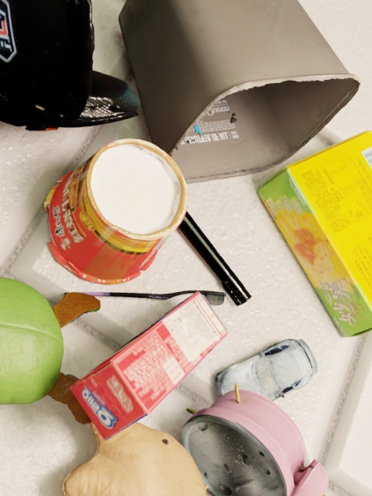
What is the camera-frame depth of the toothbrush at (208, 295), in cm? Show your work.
Edges: (81, 292), (223, 303)
Actual size across the line of sight ≈ 15.3 cm
Size in pixels = √((223 - 81)² + (303 - 292)²) = 142 px
Focal length ≈ 750 px
Distance from the camera = focal length × actual size / size in pixels = 750 × 15.3 / 142 = 80.8 cm
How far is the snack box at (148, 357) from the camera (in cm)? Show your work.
Edges: (88, 416), (218, 317)
Actual size across the line of sight ≈ 15.4 cm
Size in pixels = √((218 - 88)² + (416 - 317)²) = 163 px
Distance from the camera = focal length × actual size / size in pixels = 750 × 15.4 / 163 = 70.9 cm
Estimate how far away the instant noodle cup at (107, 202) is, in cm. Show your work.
Edges: (115, 140), (115, 283)
Actual size across the line of sight ≈ 14.8 cm
Size in pixels = 283 - 140 = 143 px
Distance from the camera = focal length × actual size / size in pixels = 750 × 14.8 / 143 = 77.6 cm
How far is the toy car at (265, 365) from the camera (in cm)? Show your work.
Edges: (217, 396), (310, 349)
Actual size across the line of sight ≈ 11.3 cm
Size in pixels = √((310 - 217)² + (396 - 349)²) = 104 px
Distance from the camera = focal length × actual size / size in pixels = 750 × 11.3 / 104 = 81.5 cm
